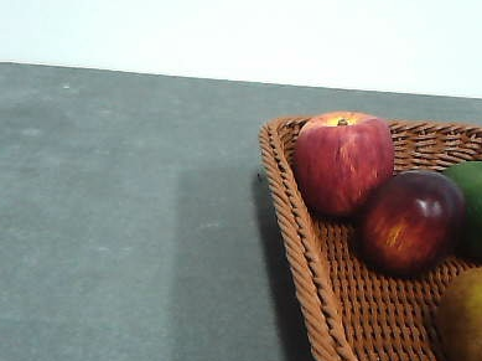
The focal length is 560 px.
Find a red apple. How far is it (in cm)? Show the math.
Location: (343, 148)
Edge pixels: (344, 112), (344, 215)
Size in pixels = 215 - 112 = 103 px
True size ≈ 7.2 cm
Depth = focal length * true size / size in pixels = 560 * 7.2 / 103 = 39.1 cm
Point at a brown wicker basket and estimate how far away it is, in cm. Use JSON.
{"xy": [376, 346], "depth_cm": 29.6}
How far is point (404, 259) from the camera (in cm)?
33.3
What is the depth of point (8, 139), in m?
0.502
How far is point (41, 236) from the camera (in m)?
0.375
